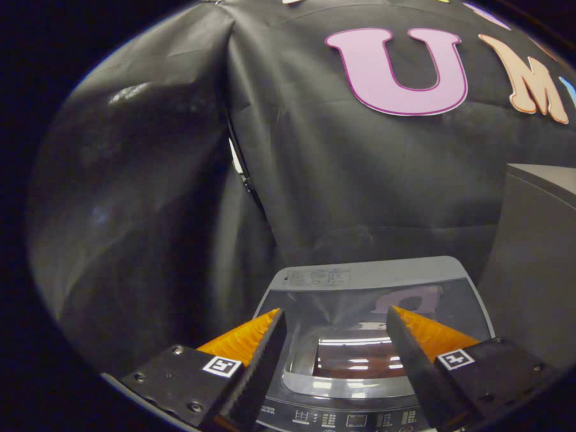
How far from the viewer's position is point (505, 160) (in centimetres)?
23.2

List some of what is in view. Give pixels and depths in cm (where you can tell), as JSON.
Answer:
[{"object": "control panel", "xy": [351, 420]}, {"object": "grey top-loading washing machine", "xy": [363, 274], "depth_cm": 29.3}]

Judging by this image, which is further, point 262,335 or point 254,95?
point 254,95

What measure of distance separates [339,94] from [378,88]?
0.07m

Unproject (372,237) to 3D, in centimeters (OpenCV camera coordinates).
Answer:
(18.2, 5.4, 42.5)

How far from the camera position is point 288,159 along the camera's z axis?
37.9 cm

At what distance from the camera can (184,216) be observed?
30.9cm

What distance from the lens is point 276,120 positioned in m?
0.35

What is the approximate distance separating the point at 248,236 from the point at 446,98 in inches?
18.97

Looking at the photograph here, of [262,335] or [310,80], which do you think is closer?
[262,335]

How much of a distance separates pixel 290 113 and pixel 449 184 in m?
0.34

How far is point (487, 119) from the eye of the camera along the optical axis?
8.53 inches

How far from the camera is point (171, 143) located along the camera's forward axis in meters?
0.28

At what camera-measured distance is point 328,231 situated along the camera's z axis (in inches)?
17.27

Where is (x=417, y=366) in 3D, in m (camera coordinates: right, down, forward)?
(0.055, 0.081, 0.058)

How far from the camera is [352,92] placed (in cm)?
30.6

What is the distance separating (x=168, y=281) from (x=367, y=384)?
12.06 inches

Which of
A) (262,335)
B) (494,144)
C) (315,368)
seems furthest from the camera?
(494,144)
